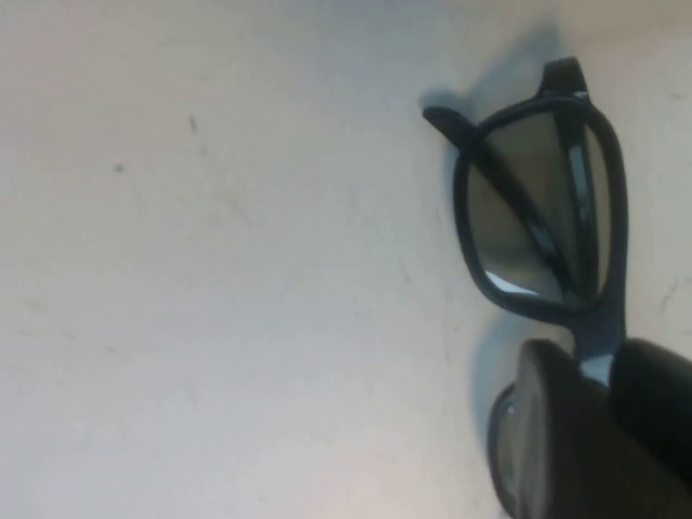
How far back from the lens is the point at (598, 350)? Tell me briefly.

I'd estimate 20.1 cm.

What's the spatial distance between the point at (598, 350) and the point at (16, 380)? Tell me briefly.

About 17.6 cm apart.

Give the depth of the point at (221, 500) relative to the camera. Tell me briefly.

The camera is 21.2 cm from the point at (221, 500).

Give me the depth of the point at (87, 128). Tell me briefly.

It's 18.5 cm away.

